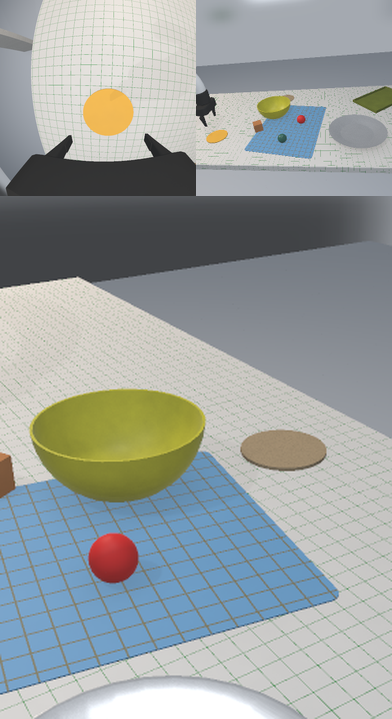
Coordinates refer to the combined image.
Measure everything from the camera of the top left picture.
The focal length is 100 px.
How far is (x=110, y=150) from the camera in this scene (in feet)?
0.73

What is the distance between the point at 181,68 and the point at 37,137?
1.86 m

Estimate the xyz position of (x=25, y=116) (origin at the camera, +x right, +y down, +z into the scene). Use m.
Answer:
(-1.154, 0.292, 1.333)

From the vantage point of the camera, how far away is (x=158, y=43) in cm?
16.1

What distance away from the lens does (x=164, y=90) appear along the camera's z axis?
0.18 meters

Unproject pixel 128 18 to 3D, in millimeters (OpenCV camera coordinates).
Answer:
(57, -160, 155)

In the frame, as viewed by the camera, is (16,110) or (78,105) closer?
(78,105)

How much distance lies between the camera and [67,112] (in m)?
0.21

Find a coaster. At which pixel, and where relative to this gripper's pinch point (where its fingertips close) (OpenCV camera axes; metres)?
(108, 112), offset (0.009, -0.021, 0.085)

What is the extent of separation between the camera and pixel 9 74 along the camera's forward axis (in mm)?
1208

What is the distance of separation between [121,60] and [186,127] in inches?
9.59

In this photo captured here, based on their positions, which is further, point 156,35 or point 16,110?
point 16,110

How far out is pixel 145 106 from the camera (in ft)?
0.63

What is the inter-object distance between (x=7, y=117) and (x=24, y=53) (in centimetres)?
125.9

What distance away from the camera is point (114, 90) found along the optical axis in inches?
7.34

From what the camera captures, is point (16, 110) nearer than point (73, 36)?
No

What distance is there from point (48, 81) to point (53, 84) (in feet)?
0.05

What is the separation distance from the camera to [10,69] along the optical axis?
1.19 m
